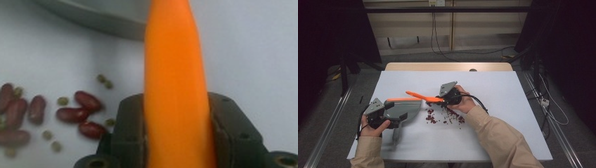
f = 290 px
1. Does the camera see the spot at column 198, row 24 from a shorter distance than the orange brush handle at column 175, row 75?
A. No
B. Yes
A.
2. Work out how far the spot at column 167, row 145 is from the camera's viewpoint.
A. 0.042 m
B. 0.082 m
B.
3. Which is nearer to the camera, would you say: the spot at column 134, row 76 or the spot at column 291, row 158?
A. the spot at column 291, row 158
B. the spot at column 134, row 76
A.
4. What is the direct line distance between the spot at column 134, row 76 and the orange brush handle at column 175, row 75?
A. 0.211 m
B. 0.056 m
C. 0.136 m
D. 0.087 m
D.
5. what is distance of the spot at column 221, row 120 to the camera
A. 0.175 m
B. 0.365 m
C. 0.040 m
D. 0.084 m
D.
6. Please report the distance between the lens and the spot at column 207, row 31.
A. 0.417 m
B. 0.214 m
B.
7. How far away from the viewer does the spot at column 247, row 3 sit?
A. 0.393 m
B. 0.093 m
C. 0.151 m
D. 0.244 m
D.
